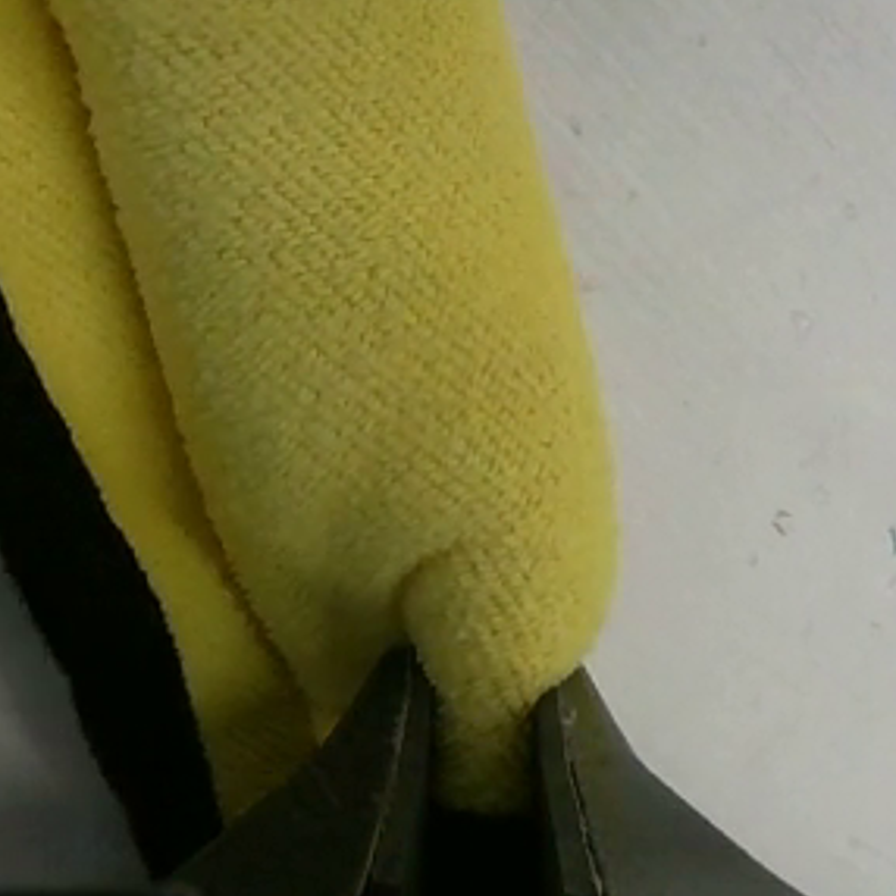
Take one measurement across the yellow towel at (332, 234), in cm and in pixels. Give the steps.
True span ≈ 6.1 cm
Edge pixels: (21, 337), (536, 168)
Span in pixels = √((536 - 21)² + (337 - 168)²) = 542 px
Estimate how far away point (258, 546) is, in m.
0.137
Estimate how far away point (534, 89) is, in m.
0.184
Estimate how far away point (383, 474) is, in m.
0.130
